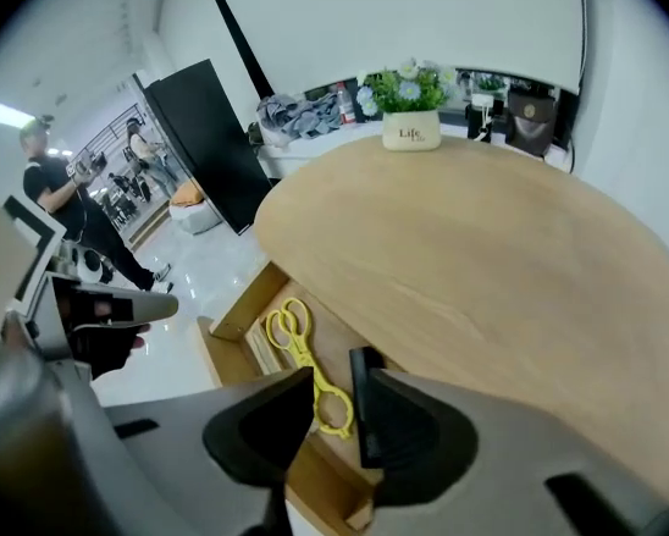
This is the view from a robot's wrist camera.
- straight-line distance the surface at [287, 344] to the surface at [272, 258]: 6 inches
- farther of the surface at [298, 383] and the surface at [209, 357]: the surface at [209, 357]
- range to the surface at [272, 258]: 9 inches
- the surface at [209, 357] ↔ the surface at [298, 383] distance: 9 inches
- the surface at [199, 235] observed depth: 58 inches
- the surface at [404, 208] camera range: 9 inches
